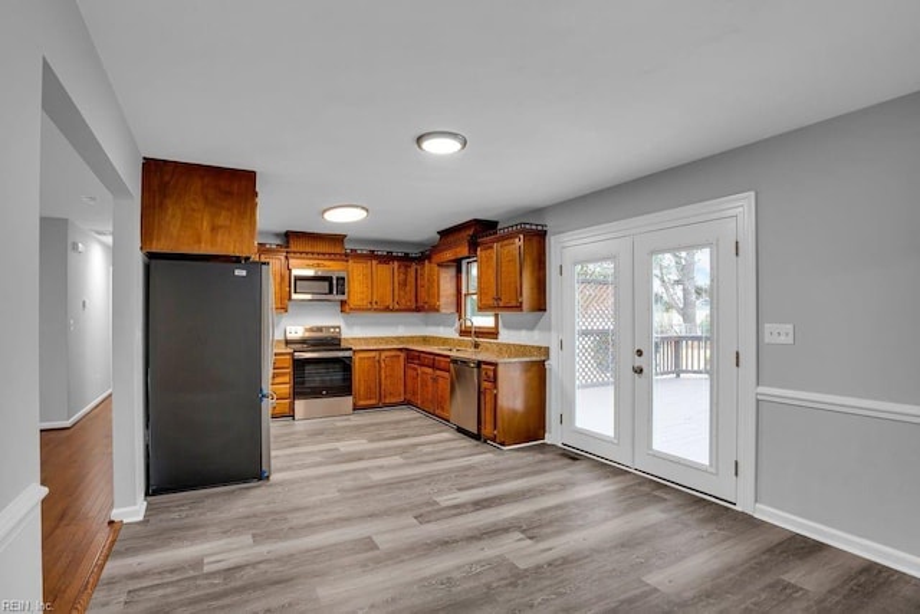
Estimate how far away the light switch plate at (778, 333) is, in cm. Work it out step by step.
Edges: (763, 333), (794, 333)
Real span ≈ 20.5 cm
Span in the image = 794 − 763 = 31 px
Focal length ≈ 490 px
Depth = focal length × real span / span in the image = 490 × 20.5 / 31 = 324.0 cm
